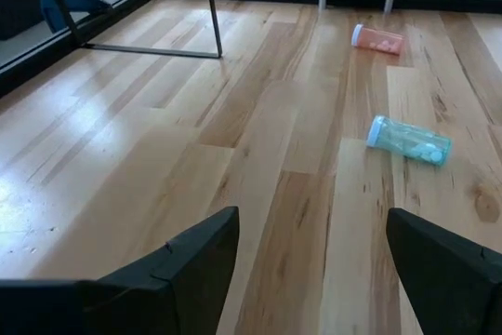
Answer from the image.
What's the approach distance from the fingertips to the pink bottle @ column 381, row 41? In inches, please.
12.3 inches
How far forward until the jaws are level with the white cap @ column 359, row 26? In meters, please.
0.323 meters
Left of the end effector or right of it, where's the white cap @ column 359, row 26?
Right
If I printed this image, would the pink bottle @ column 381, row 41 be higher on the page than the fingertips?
Yes
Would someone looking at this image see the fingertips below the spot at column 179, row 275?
No
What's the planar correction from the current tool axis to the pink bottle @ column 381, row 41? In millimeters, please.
101 millimeters to the right / 79 millimeters up
